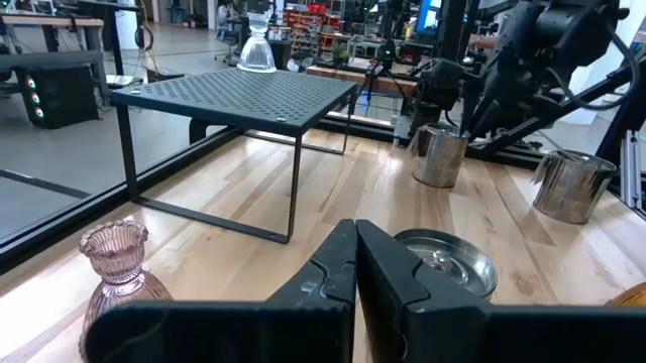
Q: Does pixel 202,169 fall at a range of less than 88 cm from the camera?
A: Yes
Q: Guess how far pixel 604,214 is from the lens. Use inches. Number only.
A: 21.5
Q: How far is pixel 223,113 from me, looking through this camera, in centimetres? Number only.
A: 33.3
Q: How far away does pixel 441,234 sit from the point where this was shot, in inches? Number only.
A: 10.6
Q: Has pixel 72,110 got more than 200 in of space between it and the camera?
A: No
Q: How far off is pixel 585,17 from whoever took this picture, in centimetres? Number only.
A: 37.5
